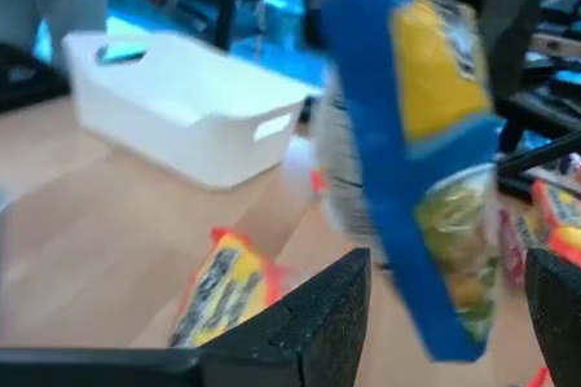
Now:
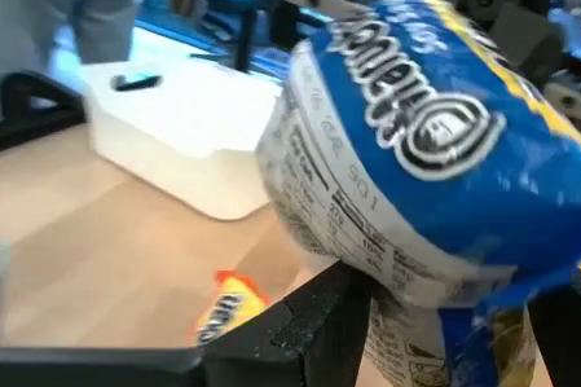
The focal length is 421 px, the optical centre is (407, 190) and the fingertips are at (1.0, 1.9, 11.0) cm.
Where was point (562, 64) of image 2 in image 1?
[542, 17]
